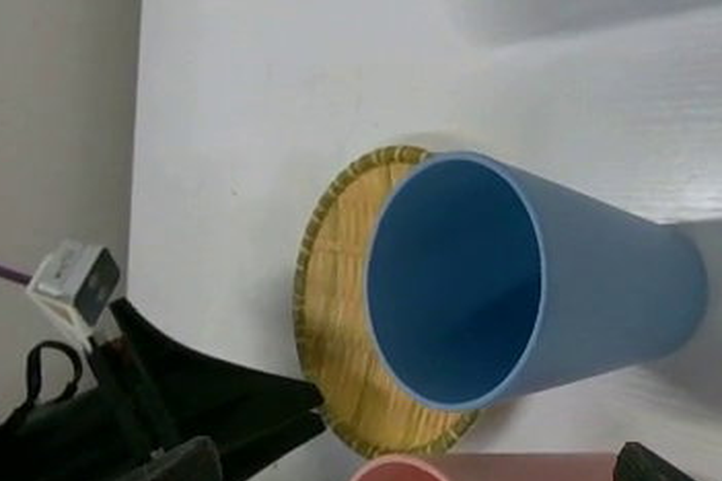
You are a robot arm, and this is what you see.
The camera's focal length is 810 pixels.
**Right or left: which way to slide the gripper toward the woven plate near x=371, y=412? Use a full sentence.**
The side of the gripper that the woven plate near x=371, y=412 is on is the left.

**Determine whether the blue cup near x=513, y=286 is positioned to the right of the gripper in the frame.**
yes

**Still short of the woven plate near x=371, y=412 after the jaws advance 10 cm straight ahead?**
yes

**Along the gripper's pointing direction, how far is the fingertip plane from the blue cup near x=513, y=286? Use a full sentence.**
Projected onto the approach axis, the distance from the fingertips to the blue cup near x=513, y=286 comes to 15.5 cm.

